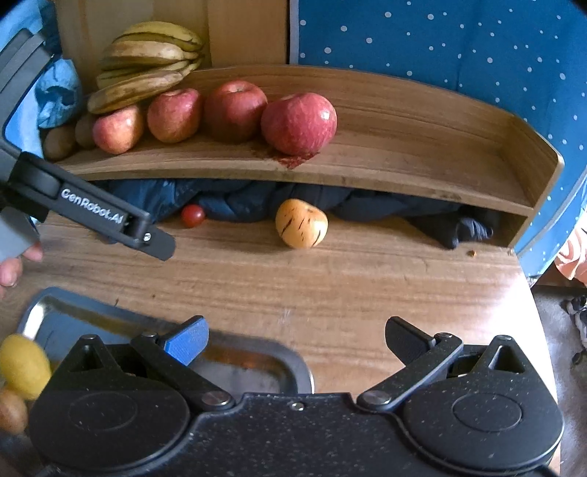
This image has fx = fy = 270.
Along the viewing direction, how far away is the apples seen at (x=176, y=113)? The apples seen at (x=176, y=113) is at a depth of 23.0 centimetres.
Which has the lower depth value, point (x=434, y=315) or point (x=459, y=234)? Between point (x=434, y=315) and point (x=459, y=234), the one closer to the camera is point (x=434, y=315).
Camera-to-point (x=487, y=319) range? In camera coordinates, point (x=487, y=319) has a depth of 21.0 centimetres.
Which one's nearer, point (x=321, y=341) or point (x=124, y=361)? Between point (x=321, y=341) and point (x=124, y=361), the one more in the foreground is point (x=124, y=361).
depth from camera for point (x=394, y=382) Point (x=394, y=382) sits 6.1 centimetres from the camera.
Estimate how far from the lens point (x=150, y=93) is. The camera sees point (x=150, y=93) at a depth of 21.5 centimetres.
